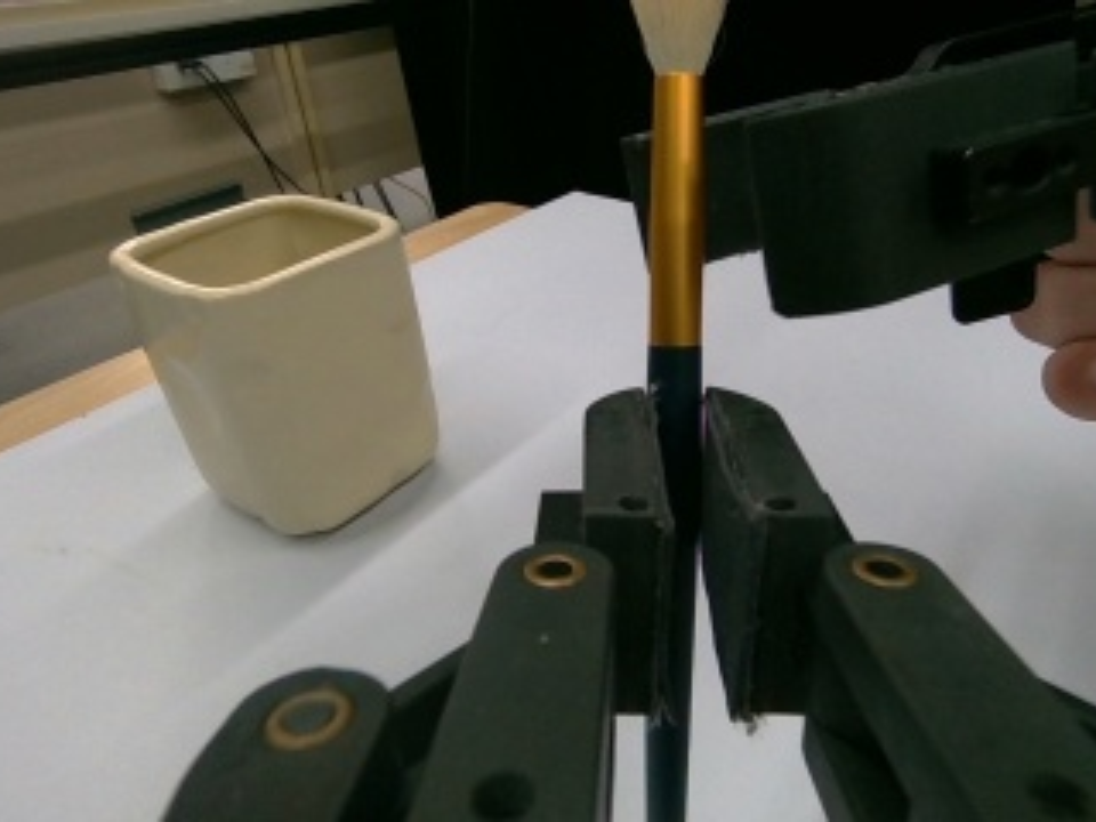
Q1. What's the distance to the makeup brush from the camera position in centimeters?
A1. 9.1 cm

Q2. How wide is the square cream cup, so I know how far to open the claw in centimeters?
A2. 9.8 cm

Q3. Quick check: how far is the square cream cup at (285, 357) from the makeup brush at (676, 224) in centimeters?
A3. 19.0 cm

